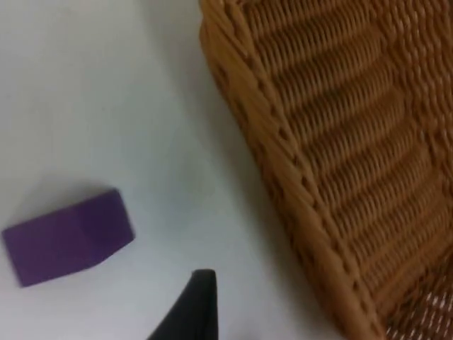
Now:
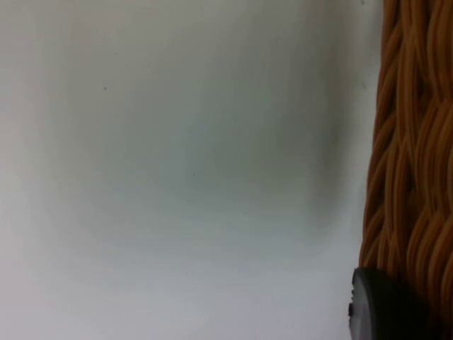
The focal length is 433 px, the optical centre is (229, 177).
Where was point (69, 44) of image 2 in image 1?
out of view
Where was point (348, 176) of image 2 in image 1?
out of view
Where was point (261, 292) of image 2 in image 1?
out of view
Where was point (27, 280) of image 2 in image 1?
out of view
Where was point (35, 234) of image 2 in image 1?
out of view
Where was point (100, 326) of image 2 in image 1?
out of view
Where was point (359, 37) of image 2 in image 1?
out of view
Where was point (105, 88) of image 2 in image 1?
out of view
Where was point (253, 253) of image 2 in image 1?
out of view
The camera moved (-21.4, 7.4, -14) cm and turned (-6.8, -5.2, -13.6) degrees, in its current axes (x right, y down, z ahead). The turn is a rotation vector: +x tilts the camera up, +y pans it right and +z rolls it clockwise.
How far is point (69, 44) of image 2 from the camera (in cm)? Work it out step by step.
Same point in image 1: out of view, so can't triangulate
Estimated depth: about 24.7 cm
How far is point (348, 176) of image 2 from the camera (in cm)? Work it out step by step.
Same point in image 1: out of view, so can't triangulate
Estimated depth: about 35.2 cm
